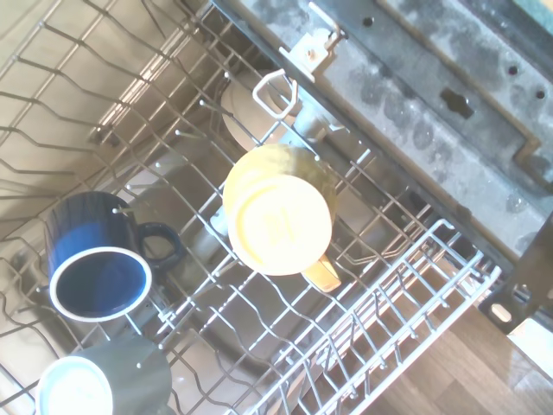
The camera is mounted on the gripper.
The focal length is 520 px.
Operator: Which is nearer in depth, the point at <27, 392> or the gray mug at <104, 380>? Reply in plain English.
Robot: The gray mug at <104, 380>.
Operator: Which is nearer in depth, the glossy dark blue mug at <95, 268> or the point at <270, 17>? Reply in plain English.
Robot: The point at <270, 17>.
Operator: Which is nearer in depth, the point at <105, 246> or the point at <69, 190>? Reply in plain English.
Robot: The point at <105, 246>.
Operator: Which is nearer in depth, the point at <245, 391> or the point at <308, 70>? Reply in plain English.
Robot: The point at <308, 70>.
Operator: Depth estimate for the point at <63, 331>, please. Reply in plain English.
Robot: That's 61.0 centimetres.
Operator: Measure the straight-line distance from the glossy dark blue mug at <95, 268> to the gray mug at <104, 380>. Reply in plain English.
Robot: 10.1 centimetres or so.
